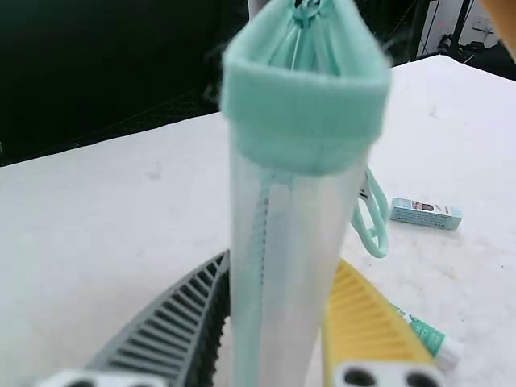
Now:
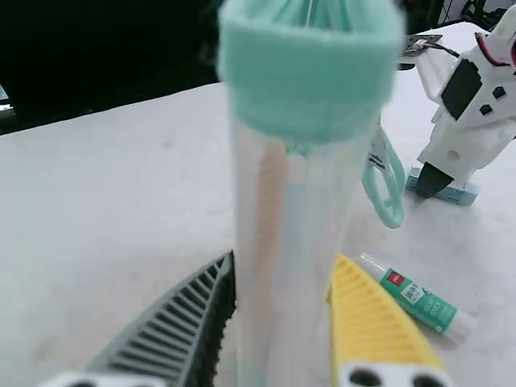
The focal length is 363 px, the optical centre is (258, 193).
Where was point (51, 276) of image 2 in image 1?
[34, 312]
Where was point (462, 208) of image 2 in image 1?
[447, 233]
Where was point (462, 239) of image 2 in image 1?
[447, 265]
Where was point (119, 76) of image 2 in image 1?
[109, 111]
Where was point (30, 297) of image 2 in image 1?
[12, 334]
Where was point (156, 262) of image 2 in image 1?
[142, 295]
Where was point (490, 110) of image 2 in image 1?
moved
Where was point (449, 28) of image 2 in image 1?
[427, 62]
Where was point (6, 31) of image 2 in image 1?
out of view
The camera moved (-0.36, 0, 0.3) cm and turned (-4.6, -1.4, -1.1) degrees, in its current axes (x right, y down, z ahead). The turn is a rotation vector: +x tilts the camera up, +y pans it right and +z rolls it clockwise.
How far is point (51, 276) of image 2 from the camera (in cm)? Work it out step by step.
In image 1: (34, 312)
Lens distortion: small
Corrected for the turn = (34, 312) rotated by (4.6, 1.4, 1.1) degrees = (49, 275)
Shift in x = 49 - 51 = -2 px, too small to triangulate
Depth ≈ 27.0 cm
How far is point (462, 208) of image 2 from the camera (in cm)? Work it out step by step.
In image 1: (447, 233)
Lens distortion: small
Corrected for the turn = (447, 233) rotated by (4.6, 1.4, 1.1) degrees = (457, 208)
Shift in x = 457 - 462 = -5 px, too small to triangulate
Depth ≈ 30.6 cm
